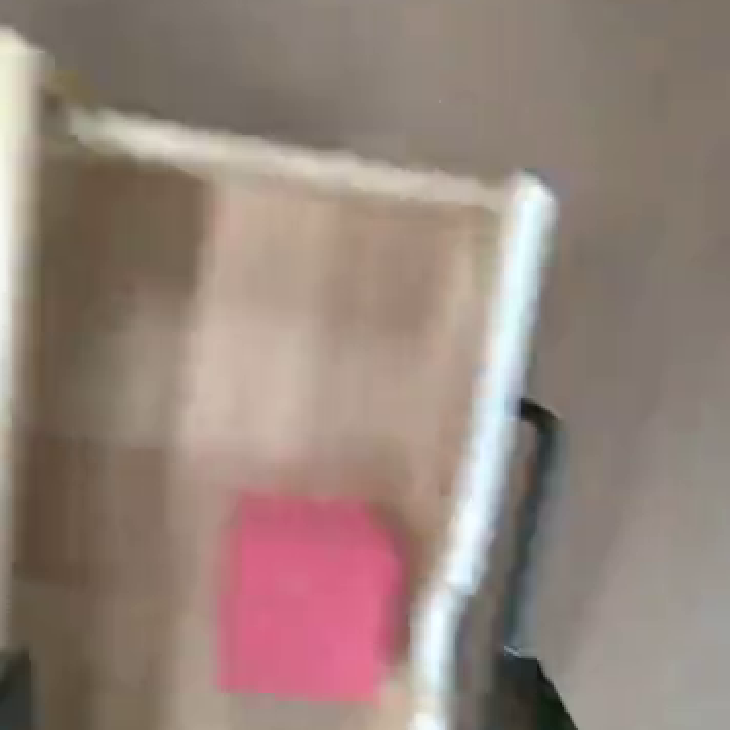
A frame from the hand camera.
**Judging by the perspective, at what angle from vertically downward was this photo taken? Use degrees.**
6 deg

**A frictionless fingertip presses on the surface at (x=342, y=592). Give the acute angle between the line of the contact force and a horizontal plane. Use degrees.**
81 deg

